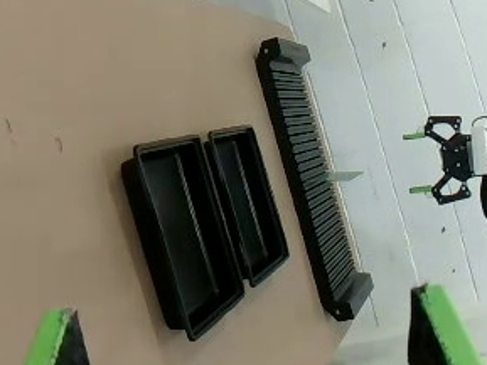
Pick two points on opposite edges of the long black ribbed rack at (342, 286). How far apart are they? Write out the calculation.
Real size ≈ 47.7 cm
Edges: (277, 39), (353, 316)
Size in the image = √((353 − 277)² + (316 − 39)²) = 287 px
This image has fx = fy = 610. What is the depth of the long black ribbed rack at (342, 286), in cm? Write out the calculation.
Distance from the camera = focal length × real size / size in the image = 610 × 47.7 / 287 = 101.4 cm
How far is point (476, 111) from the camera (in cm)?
195.7
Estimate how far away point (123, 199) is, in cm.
55.2
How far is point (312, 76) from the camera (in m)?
2.170
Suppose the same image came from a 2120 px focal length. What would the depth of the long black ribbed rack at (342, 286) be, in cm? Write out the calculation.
Distance from the camera = focal length × real size / size in the image = 2120 × 47.7 / 287 = 352.3 cm
